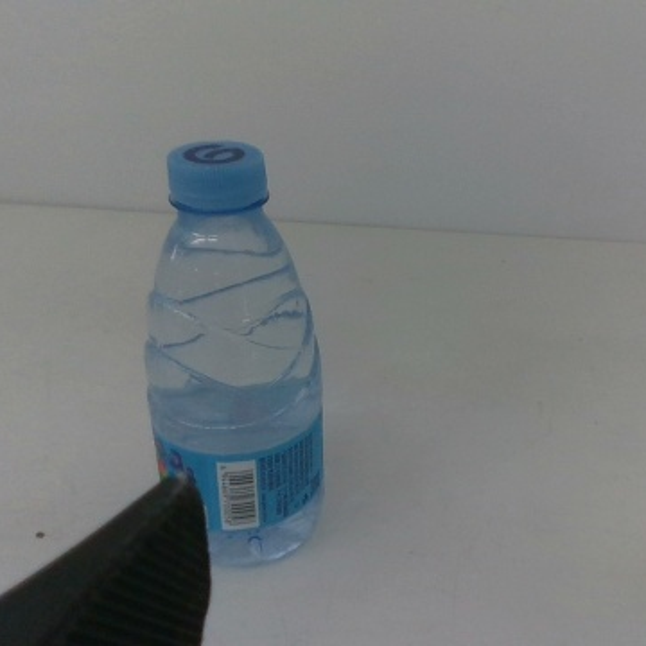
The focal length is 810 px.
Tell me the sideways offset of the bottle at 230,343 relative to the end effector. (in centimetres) Should be 7.1 cm to the left.
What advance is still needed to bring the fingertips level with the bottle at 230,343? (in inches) Roughly 6.5 in.
